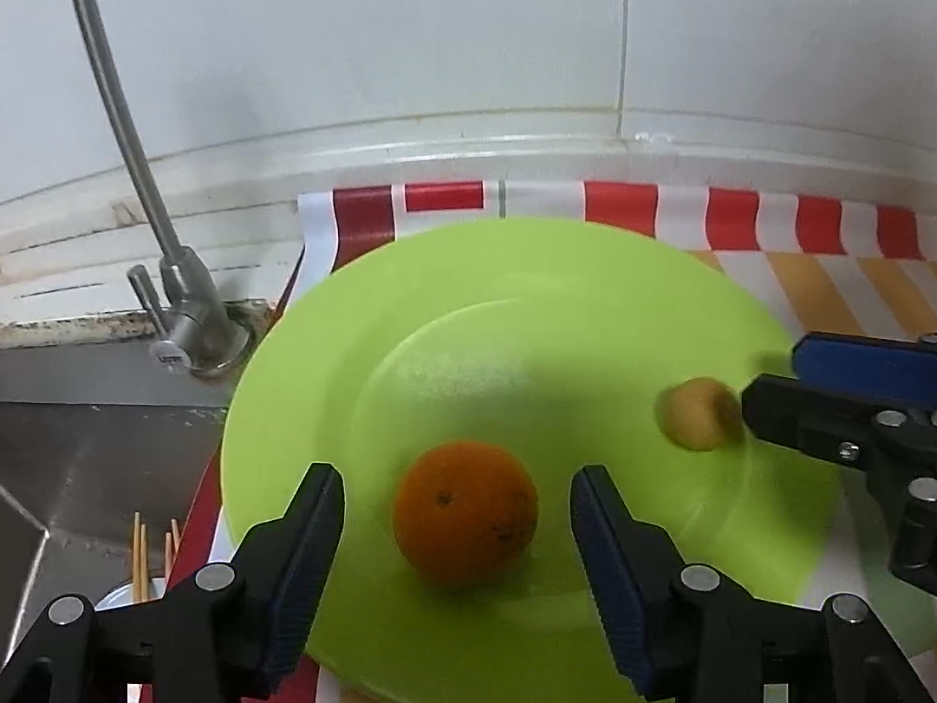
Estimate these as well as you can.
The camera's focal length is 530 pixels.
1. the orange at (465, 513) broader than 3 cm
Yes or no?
Yes.
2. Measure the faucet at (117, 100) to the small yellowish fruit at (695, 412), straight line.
24 cm.
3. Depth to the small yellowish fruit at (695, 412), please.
17 cm.
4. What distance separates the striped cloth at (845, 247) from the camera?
26 cm.
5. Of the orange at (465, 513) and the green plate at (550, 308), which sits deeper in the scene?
The green plate.
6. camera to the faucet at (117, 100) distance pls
16 cm.
